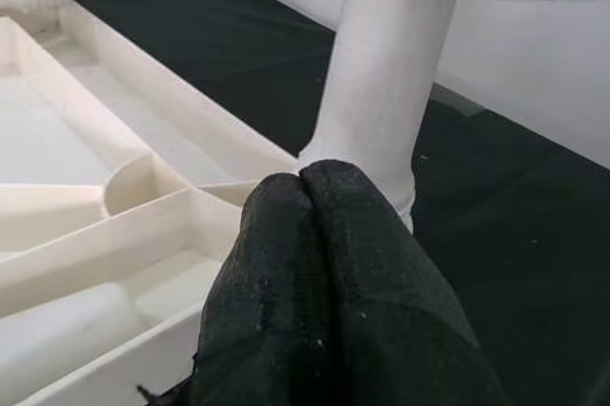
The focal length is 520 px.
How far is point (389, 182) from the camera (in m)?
0.212
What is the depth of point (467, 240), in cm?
27.9
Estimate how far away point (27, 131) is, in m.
0.275
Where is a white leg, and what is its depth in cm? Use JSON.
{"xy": [397, 14], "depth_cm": 17.8}
